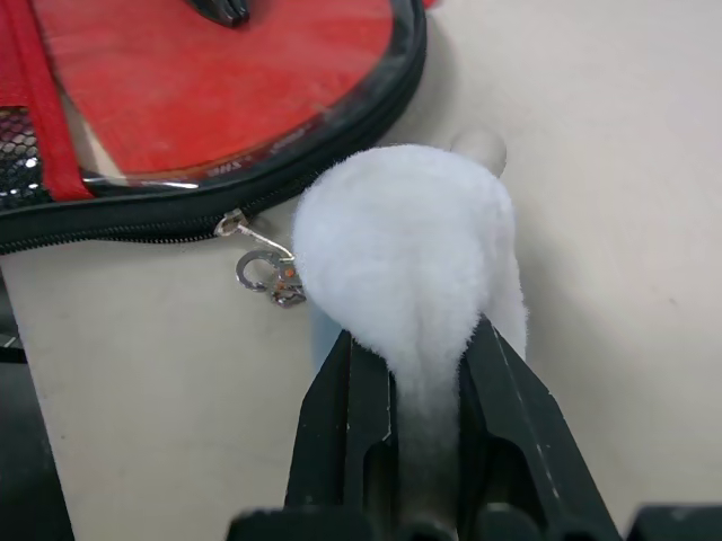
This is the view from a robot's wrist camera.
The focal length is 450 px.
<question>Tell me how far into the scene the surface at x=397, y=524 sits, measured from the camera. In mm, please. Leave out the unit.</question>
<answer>64</answer>
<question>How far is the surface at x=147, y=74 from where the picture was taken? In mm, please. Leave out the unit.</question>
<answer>178</answer>
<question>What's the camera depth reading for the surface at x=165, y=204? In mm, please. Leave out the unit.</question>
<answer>152</answer>
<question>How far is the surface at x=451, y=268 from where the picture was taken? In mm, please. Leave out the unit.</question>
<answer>69</answer>
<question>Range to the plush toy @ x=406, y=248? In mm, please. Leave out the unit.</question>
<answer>70</answer>
